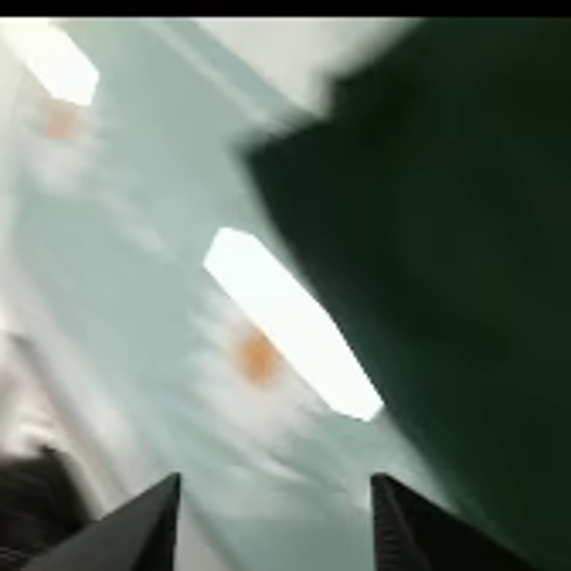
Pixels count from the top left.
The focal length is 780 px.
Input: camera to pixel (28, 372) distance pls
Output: Approximately 67.3 centimeters.
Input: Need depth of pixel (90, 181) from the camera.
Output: Pixel (90, 181) sits about 56.1 centimeters away.
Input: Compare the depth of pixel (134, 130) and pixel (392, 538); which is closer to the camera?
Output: Pretty sure it's pixel (392, 538).
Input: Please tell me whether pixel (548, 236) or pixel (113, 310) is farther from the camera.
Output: Looks like pixel (113, 310).
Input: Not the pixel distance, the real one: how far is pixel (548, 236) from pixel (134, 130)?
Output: Roughly 31.9 centimeters.
